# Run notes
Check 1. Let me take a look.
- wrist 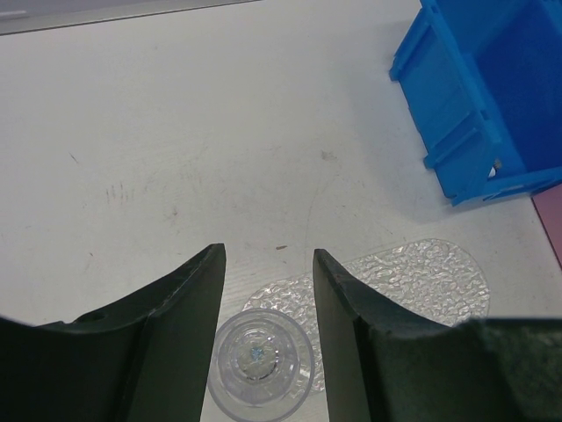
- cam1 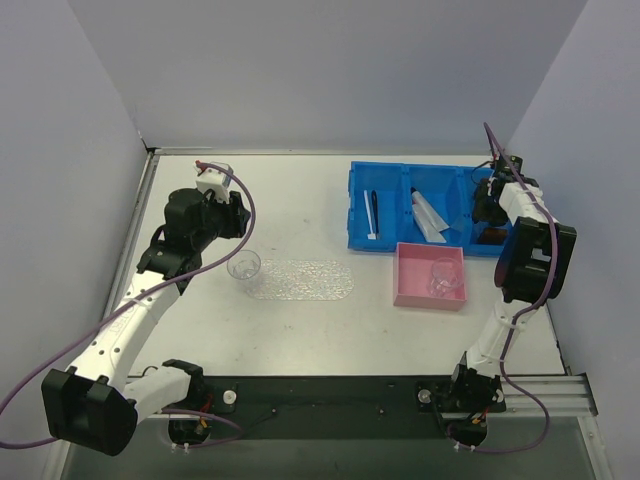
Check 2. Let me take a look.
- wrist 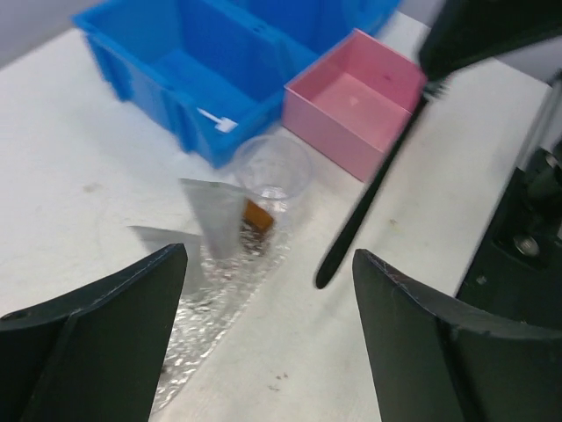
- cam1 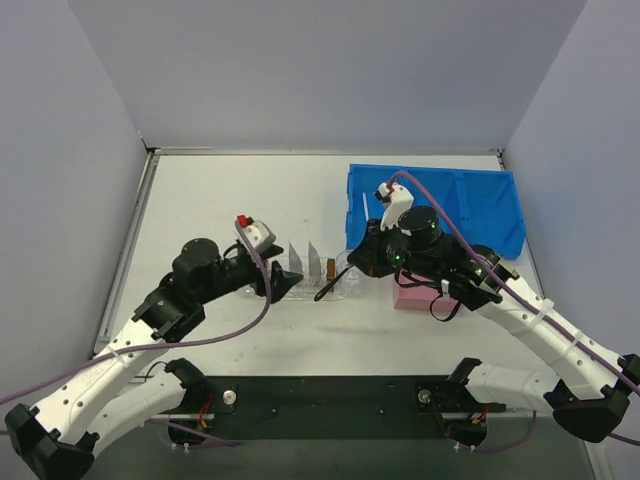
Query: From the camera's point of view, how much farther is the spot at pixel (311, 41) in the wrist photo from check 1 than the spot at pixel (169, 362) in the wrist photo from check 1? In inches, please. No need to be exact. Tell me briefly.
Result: About 15 inches.
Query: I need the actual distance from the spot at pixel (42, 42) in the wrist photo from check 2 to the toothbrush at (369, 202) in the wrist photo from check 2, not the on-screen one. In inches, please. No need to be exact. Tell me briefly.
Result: Best guess: 24 inches.
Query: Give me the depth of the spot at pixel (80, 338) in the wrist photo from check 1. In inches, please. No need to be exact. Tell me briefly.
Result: 2 inches, roughly.
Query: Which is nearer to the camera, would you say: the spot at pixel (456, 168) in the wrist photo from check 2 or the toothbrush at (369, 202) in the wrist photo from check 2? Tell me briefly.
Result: the toothbrush at (369, 202) in the wrist photo from check 2
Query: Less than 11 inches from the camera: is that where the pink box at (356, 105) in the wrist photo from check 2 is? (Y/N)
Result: N
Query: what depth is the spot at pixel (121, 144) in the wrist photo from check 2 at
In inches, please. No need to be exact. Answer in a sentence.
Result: I'd estimate 18 inches.
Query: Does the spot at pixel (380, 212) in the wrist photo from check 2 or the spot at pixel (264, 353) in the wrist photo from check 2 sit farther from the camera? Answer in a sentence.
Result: The spot at pixel (380, 212) in the wrist photo from check 2 lies farther out.
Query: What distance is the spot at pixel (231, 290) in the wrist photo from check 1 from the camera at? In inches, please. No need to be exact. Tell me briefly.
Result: Approximately 14 inches.
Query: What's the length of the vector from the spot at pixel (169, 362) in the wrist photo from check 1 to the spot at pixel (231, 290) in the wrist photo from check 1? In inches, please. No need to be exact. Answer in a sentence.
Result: That's roughly 11 inches.
